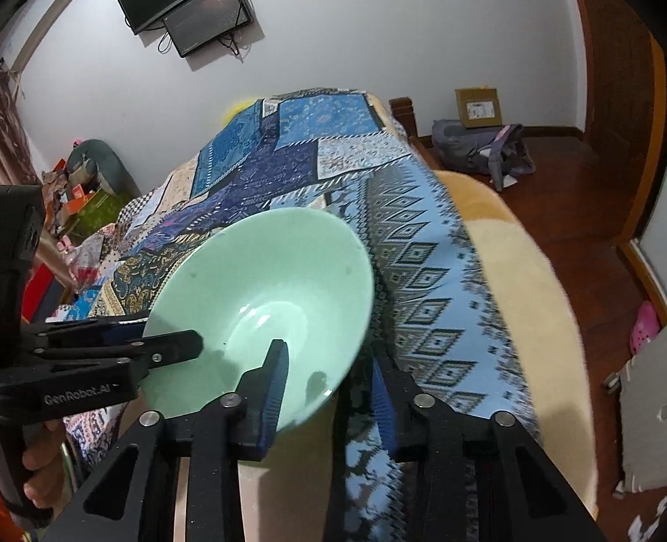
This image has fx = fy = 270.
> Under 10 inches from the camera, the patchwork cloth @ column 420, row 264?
Yes
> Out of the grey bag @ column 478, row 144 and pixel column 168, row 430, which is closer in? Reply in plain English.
Going with pixel column 168, row 430.
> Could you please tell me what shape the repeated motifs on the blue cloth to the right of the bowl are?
They are diamond-shaped.
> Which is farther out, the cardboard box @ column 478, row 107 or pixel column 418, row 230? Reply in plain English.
My answer is the cardboard box @ column 478, row 107.
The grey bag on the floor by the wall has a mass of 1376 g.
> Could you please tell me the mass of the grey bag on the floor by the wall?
The grey bag has a mass of 1376 g.
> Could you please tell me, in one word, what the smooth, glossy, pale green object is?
Bowl
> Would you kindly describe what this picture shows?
A black gripper is in front of a light green bowl above a table covered with a blue patchwork cloth, in a room with white walls and a dark reddish-brown floor.
